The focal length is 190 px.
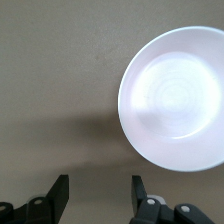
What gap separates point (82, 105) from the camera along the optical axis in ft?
0.648

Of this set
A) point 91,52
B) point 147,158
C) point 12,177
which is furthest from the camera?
point 12,177

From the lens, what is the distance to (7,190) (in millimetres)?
216

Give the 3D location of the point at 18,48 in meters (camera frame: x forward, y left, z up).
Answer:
(0.191, 0.096, 0.066)

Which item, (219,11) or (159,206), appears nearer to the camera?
(159,206)

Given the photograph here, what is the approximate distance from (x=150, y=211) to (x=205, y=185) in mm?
134

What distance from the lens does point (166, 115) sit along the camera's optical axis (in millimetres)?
192

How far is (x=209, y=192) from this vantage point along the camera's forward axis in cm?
20.7

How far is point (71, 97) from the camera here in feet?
0.645

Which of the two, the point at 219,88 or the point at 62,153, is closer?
the point at 219,88

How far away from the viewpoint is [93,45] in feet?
0.616

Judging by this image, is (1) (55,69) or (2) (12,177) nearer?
(1) (55,69)

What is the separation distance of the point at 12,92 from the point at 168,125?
0.169 meters

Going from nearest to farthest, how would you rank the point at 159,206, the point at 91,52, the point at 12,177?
the point at 159,206
the point at 91,52
the point at 12,177

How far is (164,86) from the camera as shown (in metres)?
0.188

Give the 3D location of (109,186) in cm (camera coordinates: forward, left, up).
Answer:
(21.0, 0.3, -8.4)

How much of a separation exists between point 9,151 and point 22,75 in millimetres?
87

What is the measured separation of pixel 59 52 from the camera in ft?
0.623

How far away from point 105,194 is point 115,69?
0.460 feet

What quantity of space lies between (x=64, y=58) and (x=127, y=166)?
0.440 ft

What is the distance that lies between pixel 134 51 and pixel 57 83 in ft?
0.281

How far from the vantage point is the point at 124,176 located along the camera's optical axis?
20.8 cm

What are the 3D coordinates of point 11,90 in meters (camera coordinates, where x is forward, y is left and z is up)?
(0.198, 0.107, 0.023)
